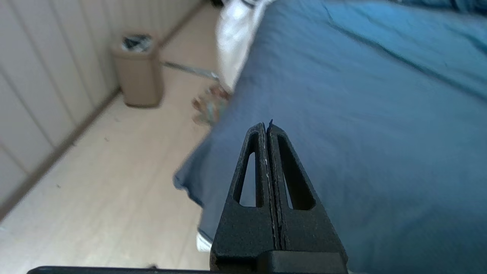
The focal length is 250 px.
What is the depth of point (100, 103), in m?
0.94
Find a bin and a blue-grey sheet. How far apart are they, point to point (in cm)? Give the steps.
Bin: pixel (137, 66), depth ≈ 89.2 cm
Blue-grey sheet: pixel (364, 75), depth ≈ 46.3 cm
Gap in the image plane ≈ 62.0 cm
Depth gap = 89.2 - 46.3 = 42.9 cm
Total distance = √(gap in the image plane² + depth gap²) = √(62.0² + 42.9²) = 75.4 cm
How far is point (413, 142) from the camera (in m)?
0.36
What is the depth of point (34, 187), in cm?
73.5
